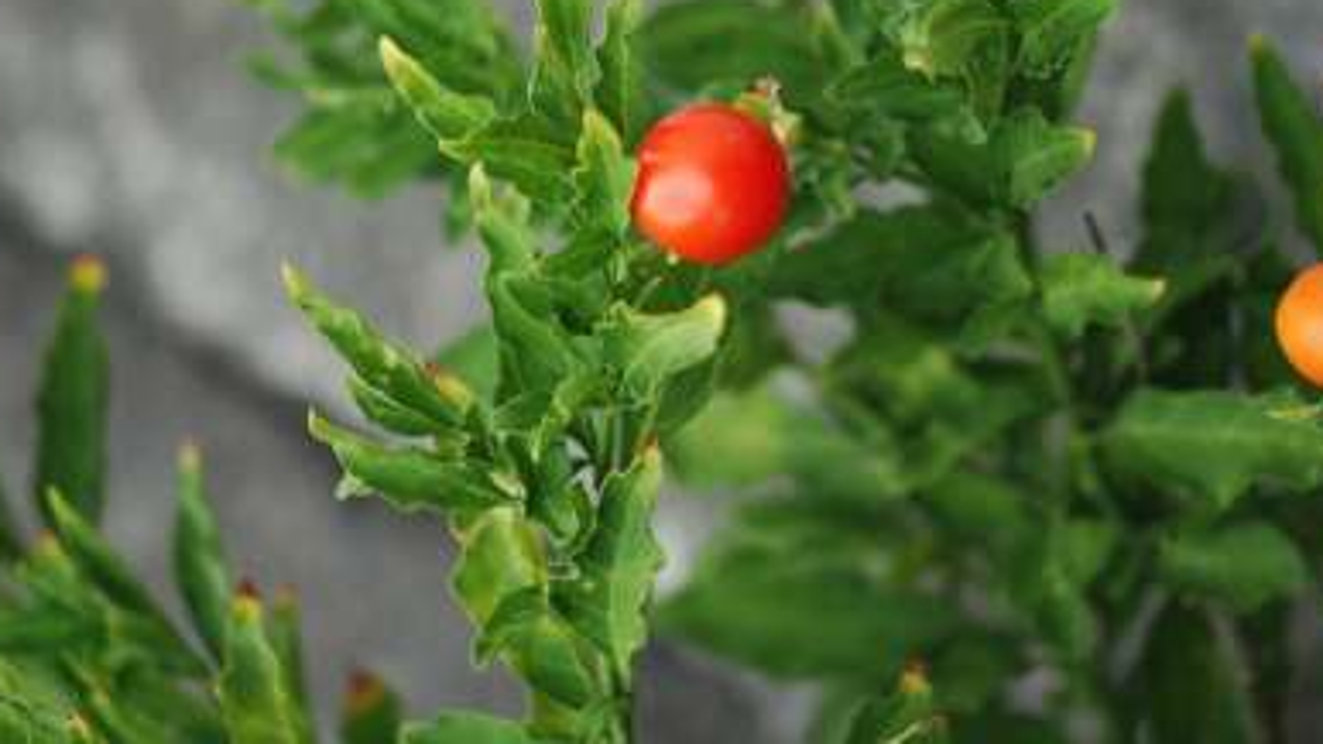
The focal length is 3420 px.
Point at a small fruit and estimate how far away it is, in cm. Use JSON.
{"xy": [711, 183], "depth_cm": 32.3}
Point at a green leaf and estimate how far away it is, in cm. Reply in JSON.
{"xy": [1228, 444], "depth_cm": 37.8}
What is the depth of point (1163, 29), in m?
0.472
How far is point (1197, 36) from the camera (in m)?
0.469
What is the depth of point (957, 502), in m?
0.429
